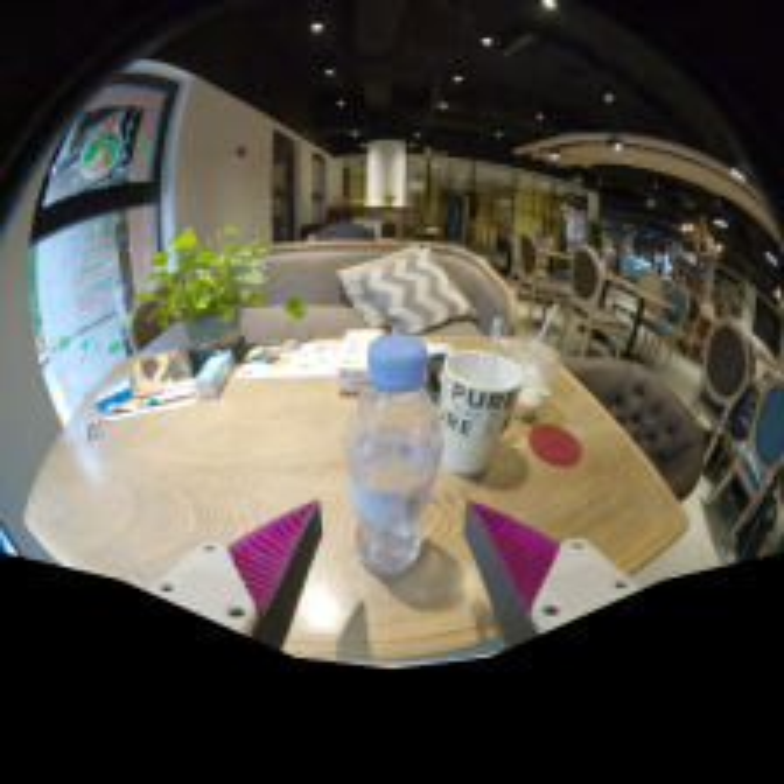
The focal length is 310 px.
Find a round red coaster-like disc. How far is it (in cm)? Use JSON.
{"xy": [554, 446], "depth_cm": 40.7}
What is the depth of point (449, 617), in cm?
21.2
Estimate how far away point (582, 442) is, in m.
0.414
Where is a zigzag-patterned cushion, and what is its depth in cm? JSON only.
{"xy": [414, 295], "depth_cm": 127.2}
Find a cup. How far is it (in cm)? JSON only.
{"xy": [481, 390], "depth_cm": 29.2}
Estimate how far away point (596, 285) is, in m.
1.834
